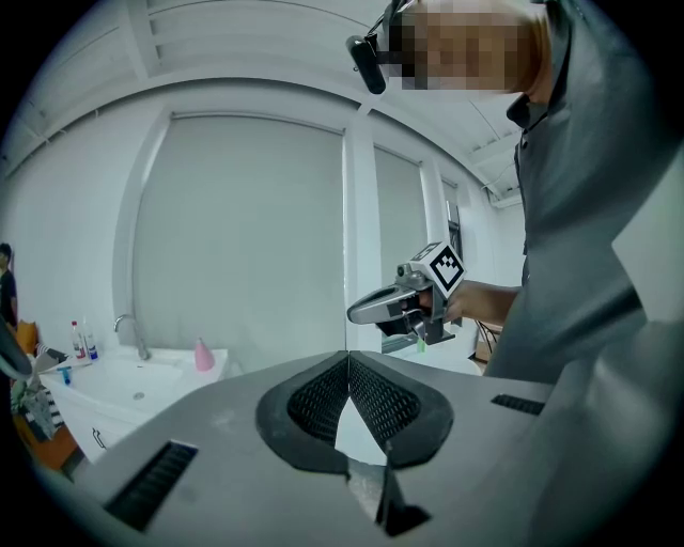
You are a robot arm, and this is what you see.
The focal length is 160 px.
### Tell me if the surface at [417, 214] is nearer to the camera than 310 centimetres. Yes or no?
Yes.

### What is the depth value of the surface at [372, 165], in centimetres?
The depth is 116.5 centimetres.

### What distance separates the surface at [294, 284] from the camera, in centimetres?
That's 108.0 centimetres.

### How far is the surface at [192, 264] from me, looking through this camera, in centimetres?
Roughly 79.5 centimetres from the viewpoint.

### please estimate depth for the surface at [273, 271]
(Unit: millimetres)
The depth is 1020 millimetres.

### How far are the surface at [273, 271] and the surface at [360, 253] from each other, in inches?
Roughly 23.8 inches in a straight line.

